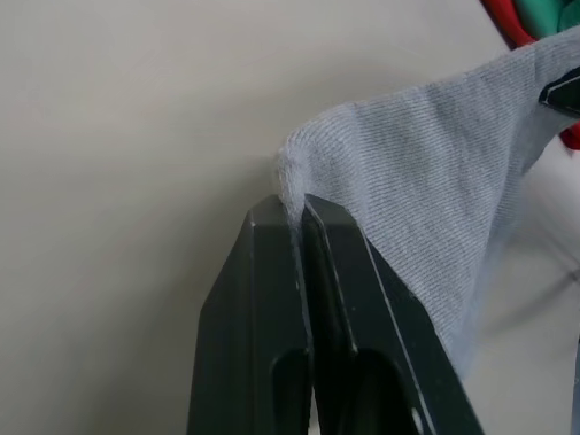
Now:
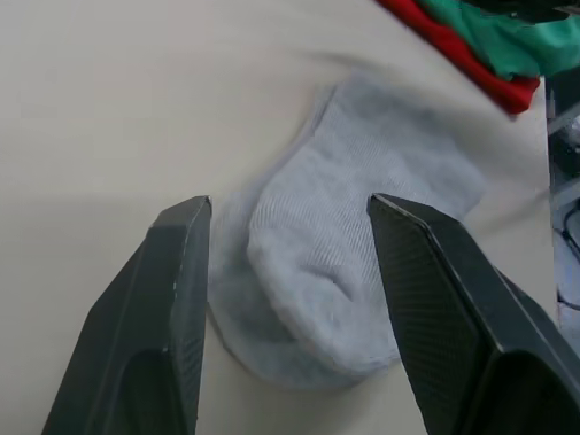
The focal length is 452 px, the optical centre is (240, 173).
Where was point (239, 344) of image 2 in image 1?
hidden
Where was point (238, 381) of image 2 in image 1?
hidden
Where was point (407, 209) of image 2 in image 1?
on the gripper
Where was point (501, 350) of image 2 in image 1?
on the gripper
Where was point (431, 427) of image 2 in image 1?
on the gripper
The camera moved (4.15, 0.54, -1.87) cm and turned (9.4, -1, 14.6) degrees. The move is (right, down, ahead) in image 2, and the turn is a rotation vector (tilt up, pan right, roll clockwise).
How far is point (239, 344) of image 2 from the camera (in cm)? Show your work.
Match in image 1: hidden, so can't triangulate
Estimated depth ≈ 13.0 cm
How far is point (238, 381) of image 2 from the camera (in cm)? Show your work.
Match in image 1: hidden, so can't triangulate
Estimated depth ≈ 12.5 cm
